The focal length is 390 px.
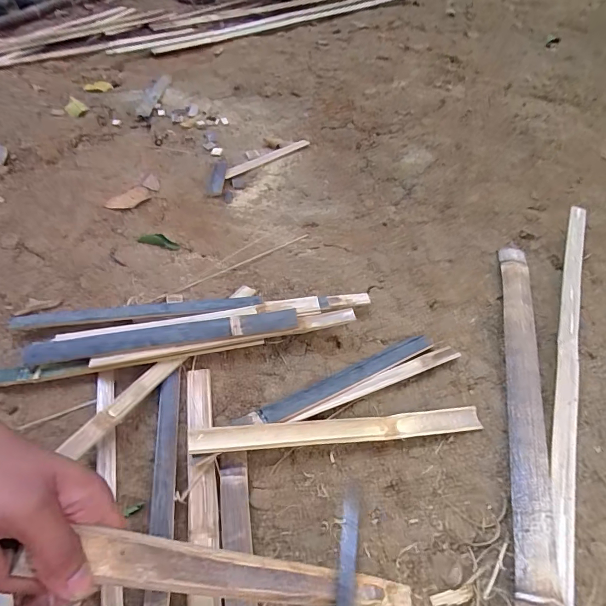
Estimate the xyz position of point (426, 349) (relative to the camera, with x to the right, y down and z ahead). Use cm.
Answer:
(19.9, 7.5, 62.5)

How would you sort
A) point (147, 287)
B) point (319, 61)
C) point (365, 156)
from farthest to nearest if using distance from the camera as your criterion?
point (319, 61) > point (365, 156) > point (147, 287)

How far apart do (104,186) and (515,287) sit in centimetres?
93.3

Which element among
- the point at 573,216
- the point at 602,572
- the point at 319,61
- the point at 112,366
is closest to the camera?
the point at 602,572

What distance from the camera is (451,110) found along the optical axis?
47.53 inches

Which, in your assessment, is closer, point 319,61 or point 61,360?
point 61,360

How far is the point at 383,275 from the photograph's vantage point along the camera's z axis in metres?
0.744

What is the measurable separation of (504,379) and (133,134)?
3.693 feet

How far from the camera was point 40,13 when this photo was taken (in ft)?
6.879

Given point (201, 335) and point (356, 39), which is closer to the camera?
point (201, 335)

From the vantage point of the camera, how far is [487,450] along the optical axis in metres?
0.531

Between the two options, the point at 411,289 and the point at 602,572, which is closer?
the point at 602,572

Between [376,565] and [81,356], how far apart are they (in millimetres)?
490

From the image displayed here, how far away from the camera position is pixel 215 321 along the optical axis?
1.953 feet

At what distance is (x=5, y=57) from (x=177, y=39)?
28.73 inches

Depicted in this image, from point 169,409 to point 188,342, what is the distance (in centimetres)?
10.0

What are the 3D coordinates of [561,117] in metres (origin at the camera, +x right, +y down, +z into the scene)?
(0.787, -0.564, 1.172)

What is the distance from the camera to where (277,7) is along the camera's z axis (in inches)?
85.99

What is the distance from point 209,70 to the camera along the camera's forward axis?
4.819 ft

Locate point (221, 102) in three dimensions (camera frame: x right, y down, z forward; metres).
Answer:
(-0.258, -0.638, 1.224)

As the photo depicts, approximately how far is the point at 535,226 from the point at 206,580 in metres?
0.892

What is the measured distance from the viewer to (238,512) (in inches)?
18.44

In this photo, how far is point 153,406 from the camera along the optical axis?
1.860ft
